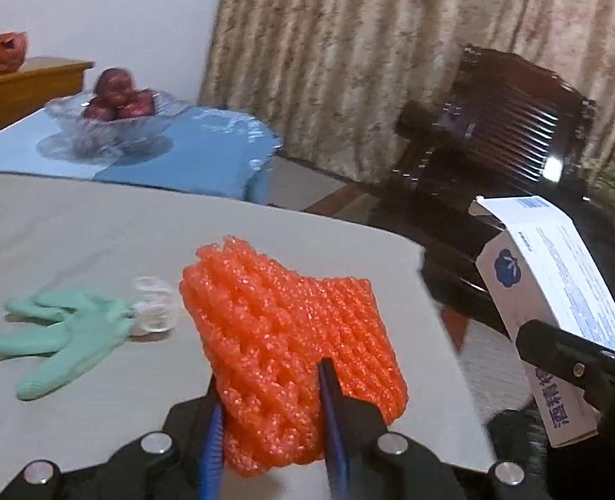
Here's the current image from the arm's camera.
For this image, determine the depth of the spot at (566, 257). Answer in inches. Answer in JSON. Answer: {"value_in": 6.5}
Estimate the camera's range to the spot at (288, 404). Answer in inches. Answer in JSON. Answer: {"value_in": 3.5}
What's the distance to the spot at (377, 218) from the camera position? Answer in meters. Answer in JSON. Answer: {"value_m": 1.413}
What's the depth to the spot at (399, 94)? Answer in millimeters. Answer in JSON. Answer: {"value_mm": 2004}
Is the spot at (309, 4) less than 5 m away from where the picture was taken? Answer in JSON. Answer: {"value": true}
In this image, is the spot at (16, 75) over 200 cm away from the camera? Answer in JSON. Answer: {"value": false}
